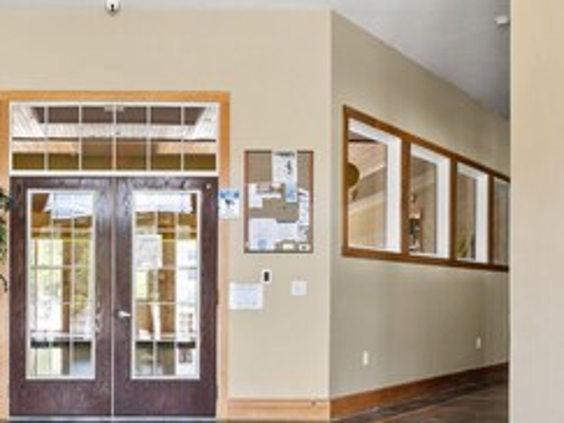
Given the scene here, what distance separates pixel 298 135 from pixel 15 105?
92.9 inches

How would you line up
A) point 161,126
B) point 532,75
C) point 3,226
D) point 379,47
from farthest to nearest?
1. point 379,47
2. point 161,126
3. point 3,226
4. point 532,75

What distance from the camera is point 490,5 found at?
6.01 metres

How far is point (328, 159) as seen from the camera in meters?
5.77

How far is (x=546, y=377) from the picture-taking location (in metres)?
2.88

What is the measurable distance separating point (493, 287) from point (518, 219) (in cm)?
533

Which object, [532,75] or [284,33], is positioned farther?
[284,33]

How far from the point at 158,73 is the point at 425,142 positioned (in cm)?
297

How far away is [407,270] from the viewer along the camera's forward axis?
678 centimetres

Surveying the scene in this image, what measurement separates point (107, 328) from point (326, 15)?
10.3 feet

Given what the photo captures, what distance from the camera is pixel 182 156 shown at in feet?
18.3

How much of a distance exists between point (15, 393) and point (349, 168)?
11.5 feet

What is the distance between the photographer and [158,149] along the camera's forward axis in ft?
18.2

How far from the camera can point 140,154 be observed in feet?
18.0

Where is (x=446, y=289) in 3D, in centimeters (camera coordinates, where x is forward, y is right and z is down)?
(740, 163, 86)

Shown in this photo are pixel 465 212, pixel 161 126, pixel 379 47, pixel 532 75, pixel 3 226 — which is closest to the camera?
pixel 532 75

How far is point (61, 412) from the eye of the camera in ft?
16.3

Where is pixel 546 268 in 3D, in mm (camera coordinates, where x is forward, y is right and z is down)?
(2952, 1013, 254)

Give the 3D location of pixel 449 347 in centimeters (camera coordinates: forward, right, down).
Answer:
(736, 167, 147)

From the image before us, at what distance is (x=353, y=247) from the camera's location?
6076 mm

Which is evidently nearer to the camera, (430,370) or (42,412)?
(42,412)

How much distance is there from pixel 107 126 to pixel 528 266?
3.54 metres

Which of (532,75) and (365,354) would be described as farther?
(365,354)
